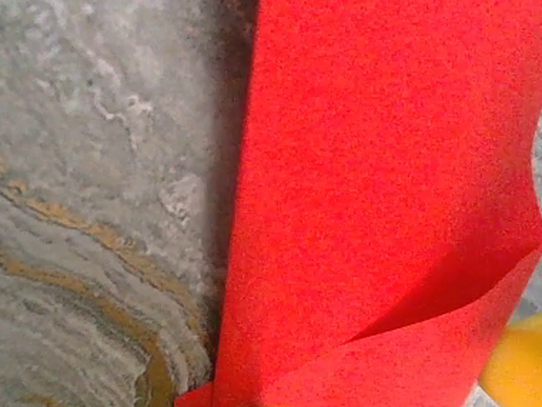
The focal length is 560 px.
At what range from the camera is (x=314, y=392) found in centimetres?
9.8

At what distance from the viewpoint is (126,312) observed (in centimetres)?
7.0

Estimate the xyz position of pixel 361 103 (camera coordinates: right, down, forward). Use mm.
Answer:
(14, -15, 87)

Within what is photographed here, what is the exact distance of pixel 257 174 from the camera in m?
0.078

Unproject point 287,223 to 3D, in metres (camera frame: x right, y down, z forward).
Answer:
(0.002, 0.003, 0.084)

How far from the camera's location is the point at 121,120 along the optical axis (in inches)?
2.49

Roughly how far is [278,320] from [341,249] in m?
0.016

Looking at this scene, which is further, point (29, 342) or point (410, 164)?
point (410, 164)

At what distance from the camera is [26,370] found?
6.2cm

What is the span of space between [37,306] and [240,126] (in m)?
0.034

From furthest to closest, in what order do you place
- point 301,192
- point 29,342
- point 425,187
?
1. point 425,187
2. point 301,192
3. point 29,342

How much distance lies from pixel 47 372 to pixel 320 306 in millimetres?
46

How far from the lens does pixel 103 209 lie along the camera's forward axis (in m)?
0.064

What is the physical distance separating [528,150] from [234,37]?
0.284ft

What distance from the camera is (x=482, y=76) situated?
0.107 m

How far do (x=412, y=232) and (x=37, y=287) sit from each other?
0.069 meters

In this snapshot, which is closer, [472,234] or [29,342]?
[29,342]

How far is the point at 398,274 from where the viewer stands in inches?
4.18

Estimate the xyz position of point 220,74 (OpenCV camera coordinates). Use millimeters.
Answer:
(-6, -16, 71)

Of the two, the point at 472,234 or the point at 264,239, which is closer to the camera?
the point at 264,239

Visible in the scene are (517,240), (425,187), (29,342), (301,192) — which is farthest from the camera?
(517,240)

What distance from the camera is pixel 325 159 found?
8.5cm

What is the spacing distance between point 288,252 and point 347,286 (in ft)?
0.056
